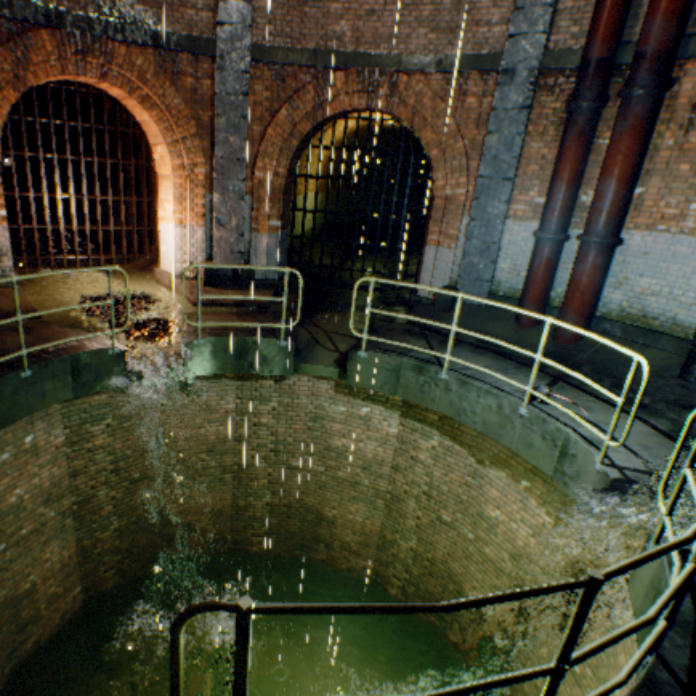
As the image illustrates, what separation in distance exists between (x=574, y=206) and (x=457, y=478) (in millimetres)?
5411

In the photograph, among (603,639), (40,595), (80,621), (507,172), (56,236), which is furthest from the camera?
(56,236)

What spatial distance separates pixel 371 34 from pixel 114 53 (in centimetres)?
491

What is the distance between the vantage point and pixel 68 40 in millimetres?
9070

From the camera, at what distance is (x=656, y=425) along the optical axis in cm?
716

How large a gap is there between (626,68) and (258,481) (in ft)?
31.4

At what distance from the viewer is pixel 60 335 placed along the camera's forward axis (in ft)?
25.6

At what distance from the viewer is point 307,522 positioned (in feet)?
34.5

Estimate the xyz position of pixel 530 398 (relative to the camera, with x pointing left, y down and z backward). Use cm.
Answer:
(-248, 75, -747)

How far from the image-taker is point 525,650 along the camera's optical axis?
24.7 feet

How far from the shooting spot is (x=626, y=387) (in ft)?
18.8

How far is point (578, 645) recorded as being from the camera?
6.36 metres

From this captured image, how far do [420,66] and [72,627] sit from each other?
12509 mm

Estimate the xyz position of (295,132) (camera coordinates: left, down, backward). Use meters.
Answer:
(1.18, -4.48, -11.29)

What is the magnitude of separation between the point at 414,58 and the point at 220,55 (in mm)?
3749

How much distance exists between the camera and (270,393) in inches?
377

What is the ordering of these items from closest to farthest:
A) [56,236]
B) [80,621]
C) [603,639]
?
[603,639] → [80,621] → [56,236]

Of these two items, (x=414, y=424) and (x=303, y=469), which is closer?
(x=414, y=424)

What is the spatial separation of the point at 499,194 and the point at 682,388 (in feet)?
15.6

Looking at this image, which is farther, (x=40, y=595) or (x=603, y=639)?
(x=40, y=595)

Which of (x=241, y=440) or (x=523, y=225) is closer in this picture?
(x=241, y=440)

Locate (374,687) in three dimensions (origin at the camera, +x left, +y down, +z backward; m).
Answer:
(-0.57, 7.57, -10.86)

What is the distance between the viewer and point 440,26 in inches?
417
